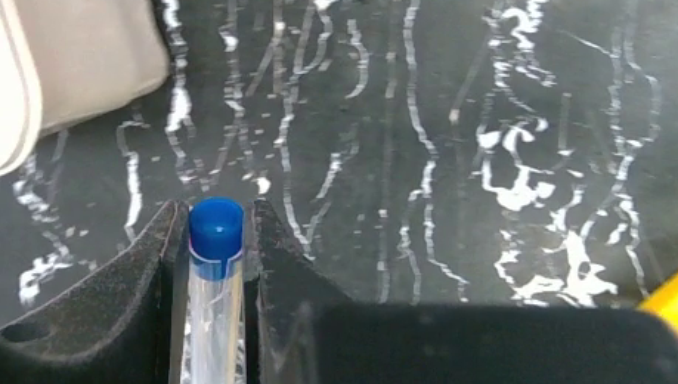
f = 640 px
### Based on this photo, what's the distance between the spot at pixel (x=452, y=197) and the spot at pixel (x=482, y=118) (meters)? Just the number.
0.04

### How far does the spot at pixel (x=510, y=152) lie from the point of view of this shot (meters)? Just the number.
0.32

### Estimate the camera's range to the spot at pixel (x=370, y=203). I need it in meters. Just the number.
0.35

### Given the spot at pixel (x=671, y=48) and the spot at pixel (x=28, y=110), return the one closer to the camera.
spot at pixel (x=28, y=110)

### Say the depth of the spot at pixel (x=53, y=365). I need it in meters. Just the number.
0.04

